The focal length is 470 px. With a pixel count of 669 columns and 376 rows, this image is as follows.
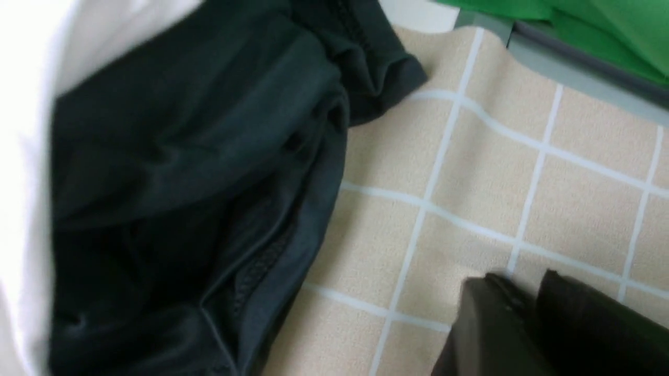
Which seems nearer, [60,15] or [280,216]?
[60,15]

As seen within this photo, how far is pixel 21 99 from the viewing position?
8.2cm

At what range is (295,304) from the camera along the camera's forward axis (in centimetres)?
16.3

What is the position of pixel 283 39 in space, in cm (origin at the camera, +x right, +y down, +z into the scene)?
(-1.4, -4.0, 12.2)

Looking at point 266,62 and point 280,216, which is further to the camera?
point 280,216

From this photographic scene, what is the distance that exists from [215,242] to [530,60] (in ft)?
0.452

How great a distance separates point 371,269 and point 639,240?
11.1 centimetres

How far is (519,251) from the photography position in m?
0.179

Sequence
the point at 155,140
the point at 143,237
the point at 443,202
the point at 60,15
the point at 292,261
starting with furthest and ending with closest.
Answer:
the point at 443,202, the point at 292,261, the point at 143,237, the point at 155,140, the point at 60,15

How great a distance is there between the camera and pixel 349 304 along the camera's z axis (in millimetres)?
160

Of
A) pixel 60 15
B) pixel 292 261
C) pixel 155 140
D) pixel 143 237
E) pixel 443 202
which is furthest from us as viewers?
pixel 443 202

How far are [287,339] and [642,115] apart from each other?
0.165 meters

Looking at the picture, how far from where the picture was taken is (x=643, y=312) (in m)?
0.185

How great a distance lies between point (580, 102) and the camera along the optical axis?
0.615 ft

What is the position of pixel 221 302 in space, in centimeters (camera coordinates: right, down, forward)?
(-3.7, 3.4, 15.0)

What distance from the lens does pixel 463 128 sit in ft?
0.567

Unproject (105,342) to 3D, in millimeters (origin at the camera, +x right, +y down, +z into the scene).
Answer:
(-67, 43, 138)

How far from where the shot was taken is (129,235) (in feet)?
0.399

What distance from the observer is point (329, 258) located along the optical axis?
16.4 centimetres

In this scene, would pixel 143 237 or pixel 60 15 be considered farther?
pixel 143 237

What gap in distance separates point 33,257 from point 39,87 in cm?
3.6

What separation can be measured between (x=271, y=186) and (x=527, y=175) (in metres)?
0.100

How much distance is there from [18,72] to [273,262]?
87 millimetres
